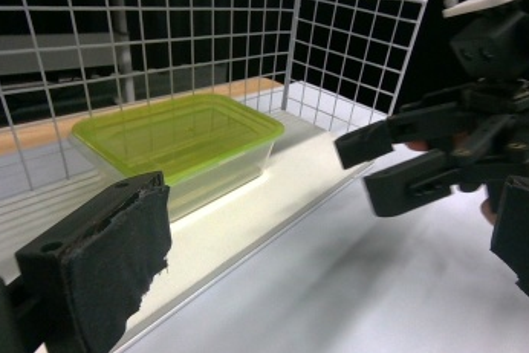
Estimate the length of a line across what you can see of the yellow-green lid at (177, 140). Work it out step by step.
Physical size ≈ 14.4 cm
Endpoints: (103, 157), (271, 119)
Apparent size = sqrt((271 - 103)^2 + (157 - 119)^2) = 172 px
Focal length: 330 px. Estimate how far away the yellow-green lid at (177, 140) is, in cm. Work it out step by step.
Depth = focal length * physical size / apparent size = 330 * 14.4 / 172 = 27.6 cm
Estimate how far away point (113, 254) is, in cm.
6.5
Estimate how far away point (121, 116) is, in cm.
28.2
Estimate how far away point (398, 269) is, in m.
0.27
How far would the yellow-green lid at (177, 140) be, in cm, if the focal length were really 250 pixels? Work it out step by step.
Depth = focal length * physical size / apparent size = 250 * 14.4 / 172 = 20.9 cm
